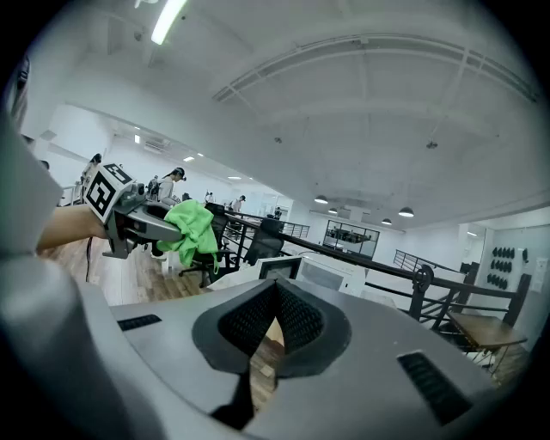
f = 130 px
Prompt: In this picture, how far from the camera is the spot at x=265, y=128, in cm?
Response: About 328.1 cm from the camera.

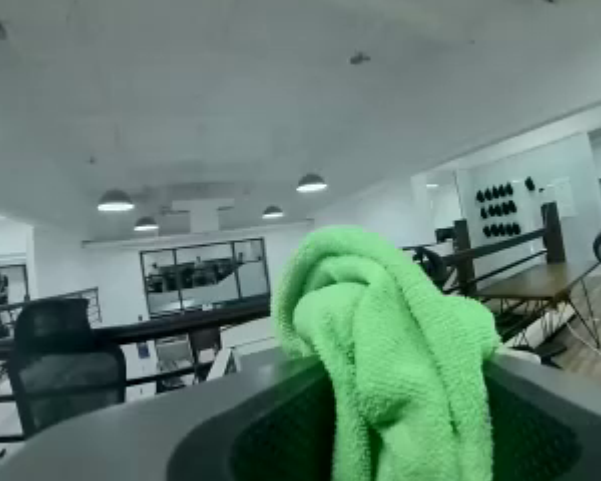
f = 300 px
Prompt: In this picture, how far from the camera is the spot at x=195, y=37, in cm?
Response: About 291.3 cm from the camera.

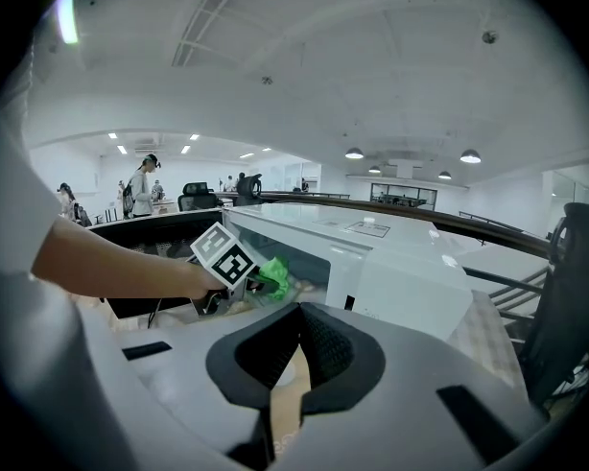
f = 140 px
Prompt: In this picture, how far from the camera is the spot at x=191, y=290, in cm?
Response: About 20.3 cm from the camera.

